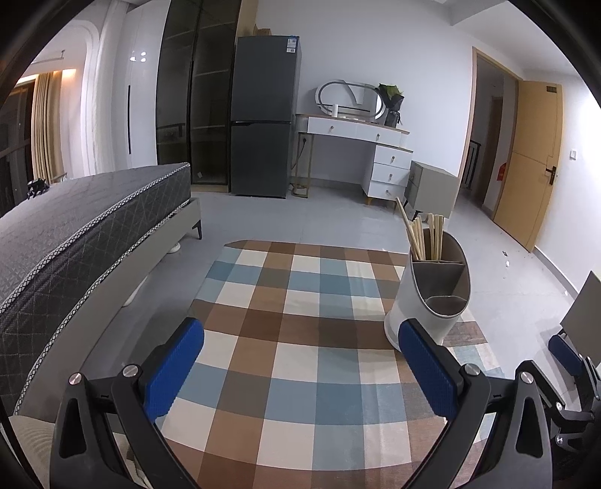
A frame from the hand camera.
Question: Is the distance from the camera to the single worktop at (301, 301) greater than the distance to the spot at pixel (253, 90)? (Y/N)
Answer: N

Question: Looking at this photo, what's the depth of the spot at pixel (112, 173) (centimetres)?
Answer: Around 97.9 centimetres

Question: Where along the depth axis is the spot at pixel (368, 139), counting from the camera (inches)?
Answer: Around 63.7 inches

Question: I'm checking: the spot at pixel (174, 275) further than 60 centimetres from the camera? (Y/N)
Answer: Y

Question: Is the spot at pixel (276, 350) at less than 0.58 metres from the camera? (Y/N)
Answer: Y

